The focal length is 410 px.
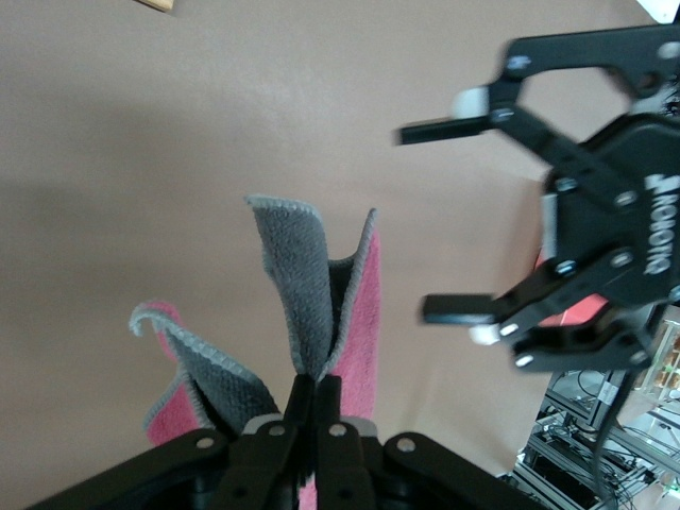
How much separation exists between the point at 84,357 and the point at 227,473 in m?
0.44

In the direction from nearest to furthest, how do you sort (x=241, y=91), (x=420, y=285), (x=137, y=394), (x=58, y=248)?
(x=58, y=248) < (x=241, y=91) < (x=137, y=394) < (x=420, y=285)

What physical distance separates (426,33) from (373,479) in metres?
0.61

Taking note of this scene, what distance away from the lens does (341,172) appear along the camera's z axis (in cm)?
56.3

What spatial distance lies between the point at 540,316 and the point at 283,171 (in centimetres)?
37.8

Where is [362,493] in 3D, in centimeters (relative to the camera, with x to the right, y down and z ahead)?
(0.4, 5.0, 8.7)

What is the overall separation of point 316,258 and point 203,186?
1.176 ft

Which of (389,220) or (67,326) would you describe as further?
(389,220)

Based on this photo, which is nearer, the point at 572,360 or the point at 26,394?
the point at 572,360

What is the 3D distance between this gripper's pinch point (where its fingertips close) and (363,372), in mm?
25

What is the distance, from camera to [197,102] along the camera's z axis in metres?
0.43

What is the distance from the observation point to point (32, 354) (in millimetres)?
418

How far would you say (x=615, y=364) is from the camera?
0.22m

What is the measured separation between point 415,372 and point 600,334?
0.59 meters

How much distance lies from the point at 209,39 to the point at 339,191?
239 mm

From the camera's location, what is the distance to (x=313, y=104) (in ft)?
1.68

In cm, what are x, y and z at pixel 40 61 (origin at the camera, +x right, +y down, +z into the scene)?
(-26.3, -17.3, 35.6)

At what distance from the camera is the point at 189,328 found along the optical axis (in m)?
0.51

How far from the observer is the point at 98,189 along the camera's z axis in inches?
16.04

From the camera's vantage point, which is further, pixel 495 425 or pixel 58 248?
pixel 495 425

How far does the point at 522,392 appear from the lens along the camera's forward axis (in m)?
1.08

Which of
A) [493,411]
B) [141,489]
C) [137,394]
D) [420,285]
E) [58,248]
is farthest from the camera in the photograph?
[493,411]

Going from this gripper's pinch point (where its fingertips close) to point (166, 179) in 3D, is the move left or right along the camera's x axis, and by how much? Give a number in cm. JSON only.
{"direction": "left", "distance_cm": 18.0}

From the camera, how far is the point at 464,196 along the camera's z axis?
721 mm

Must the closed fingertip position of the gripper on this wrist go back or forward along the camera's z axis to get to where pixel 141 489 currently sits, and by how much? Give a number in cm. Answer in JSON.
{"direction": "back", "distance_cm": 7.0}

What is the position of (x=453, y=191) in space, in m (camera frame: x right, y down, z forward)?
(0.187, -0.115, 0.700)

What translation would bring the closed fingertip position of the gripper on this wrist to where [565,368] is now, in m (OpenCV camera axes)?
(0.136, -0.001, 0.066)
